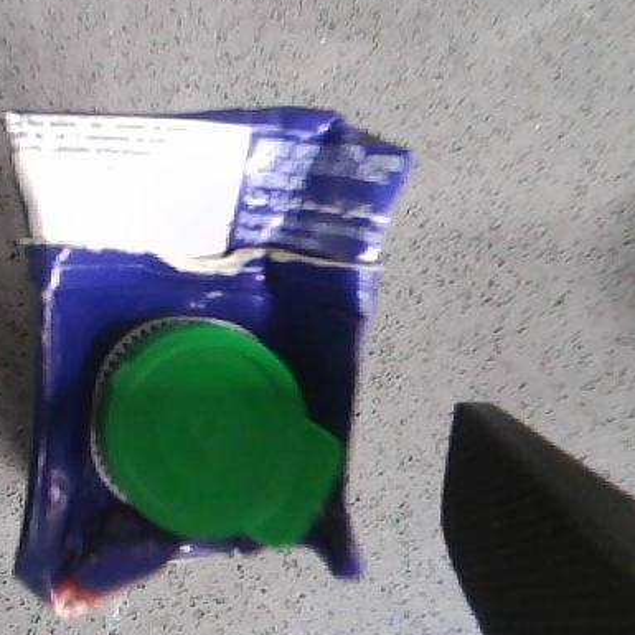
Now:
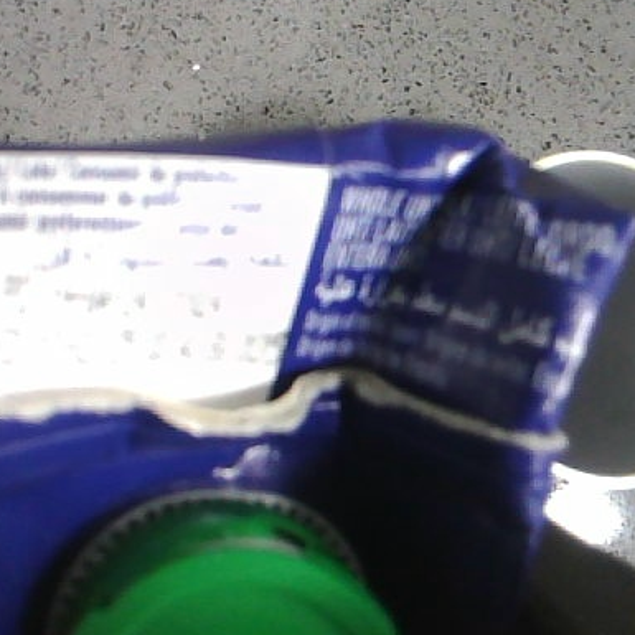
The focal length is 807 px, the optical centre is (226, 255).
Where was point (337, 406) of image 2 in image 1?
moved
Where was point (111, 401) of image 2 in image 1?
moved
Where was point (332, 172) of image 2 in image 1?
moved
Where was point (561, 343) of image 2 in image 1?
moved
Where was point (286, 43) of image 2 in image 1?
out of view
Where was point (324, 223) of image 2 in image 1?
moved
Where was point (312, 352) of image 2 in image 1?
moved
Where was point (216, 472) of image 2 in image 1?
moved
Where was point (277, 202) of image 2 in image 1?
moved
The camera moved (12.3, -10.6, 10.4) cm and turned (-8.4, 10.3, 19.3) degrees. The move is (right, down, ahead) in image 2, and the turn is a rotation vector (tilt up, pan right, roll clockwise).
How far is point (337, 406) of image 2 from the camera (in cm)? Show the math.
Match in image 1: it moved, so can't triangulate
Depth: about 8.4 cm
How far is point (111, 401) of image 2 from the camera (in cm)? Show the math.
Match in image 1: it moved, so can't triangulate
Depth: about 7.1 cm
